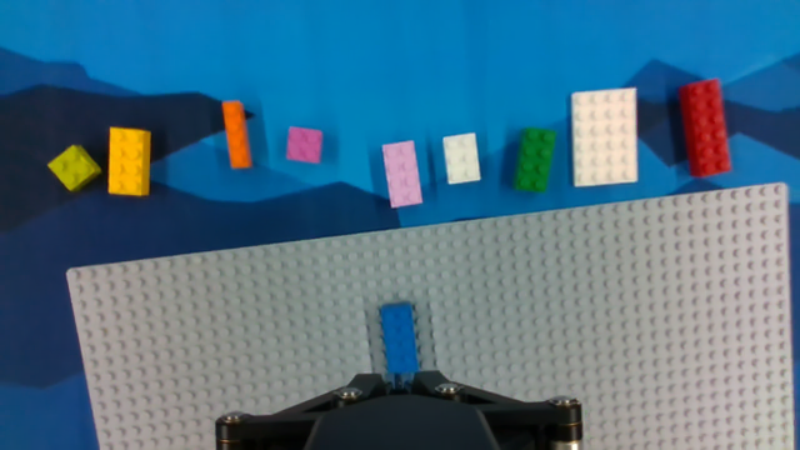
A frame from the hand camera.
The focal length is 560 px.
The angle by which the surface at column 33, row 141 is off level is 0°.
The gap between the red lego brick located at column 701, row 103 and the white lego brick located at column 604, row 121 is 2.2 cm.
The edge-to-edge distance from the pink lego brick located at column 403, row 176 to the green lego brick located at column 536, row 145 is 4.8 cm.
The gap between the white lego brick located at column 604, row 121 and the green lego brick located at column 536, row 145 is 1.2 cm.
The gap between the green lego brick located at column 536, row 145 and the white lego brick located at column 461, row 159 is 1.9 cm.
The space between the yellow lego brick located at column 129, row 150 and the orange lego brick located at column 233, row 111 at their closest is 3.8 cm.
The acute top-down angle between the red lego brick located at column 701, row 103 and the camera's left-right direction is 78°.
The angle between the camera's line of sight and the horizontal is 84°.
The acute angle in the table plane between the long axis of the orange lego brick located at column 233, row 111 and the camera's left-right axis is 85°.
